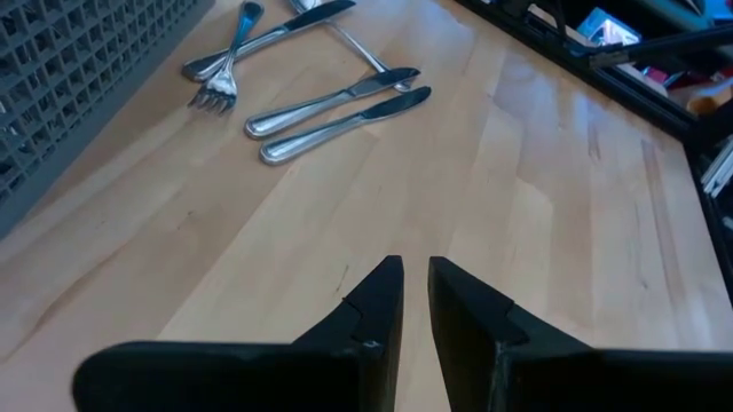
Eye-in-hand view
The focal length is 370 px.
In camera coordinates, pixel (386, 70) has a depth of 394 millimetres.
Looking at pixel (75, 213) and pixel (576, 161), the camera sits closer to pixel (75, 213).
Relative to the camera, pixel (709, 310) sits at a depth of 378 millimetres.
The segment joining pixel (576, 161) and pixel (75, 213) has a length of 479 millimetres.
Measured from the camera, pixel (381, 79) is 380 millimetres away.
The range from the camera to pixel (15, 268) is 187 millimetres.
